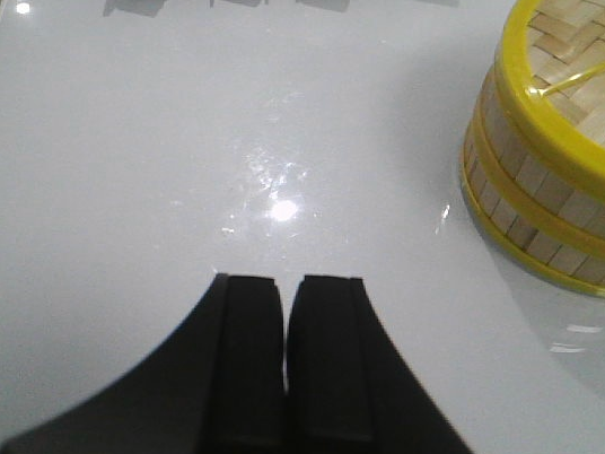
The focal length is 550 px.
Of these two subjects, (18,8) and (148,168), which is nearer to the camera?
(148,168)

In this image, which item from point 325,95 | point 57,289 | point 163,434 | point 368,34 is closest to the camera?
point 163,434

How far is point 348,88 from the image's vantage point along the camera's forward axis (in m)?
0.539

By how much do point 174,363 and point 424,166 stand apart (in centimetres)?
43.5

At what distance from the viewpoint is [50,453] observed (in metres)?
0.063

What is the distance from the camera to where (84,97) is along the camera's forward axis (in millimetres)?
549

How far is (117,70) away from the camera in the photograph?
1.854ft

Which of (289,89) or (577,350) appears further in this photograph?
(289,89)

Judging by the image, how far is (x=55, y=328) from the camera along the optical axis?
0.435m

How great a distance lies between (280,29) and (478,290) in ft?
1.109

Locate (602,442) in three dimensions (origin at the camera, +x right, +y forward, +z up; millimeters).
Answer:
(197, 383, -141)

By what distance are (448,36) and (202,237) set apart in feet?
1.072

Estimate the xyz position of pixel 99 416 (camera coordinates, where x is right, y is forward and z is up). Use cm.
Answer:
(-2.5, 7.0, -2.3)

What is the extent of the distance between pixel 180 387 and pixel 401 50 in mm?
537

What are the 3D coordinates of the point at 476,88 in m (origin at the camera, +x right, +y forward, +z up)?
(0.167, 0.531, 0.133)

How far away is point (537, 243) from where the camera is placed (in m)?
0.411

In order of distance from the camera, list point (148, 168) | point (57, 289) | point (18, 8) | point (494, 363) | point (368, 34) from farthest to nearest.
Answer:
1. point (18, 8)
2. point (368, 34)
3. point (148, 168)
4. point (57, 289)
5. point (494, 363)

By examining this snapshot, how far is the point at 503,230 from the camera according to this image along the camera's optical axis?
0.435 metres

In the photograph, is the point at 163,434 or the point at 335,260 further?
the point at 335,260

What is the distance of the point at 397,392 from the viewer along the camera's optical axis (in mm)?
83

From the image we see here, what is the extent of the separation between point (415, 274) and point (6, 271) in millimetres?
337

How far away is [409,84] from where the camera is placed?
0.538 meters

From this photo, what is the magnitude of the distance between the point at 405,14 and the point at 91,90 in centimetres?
33.8
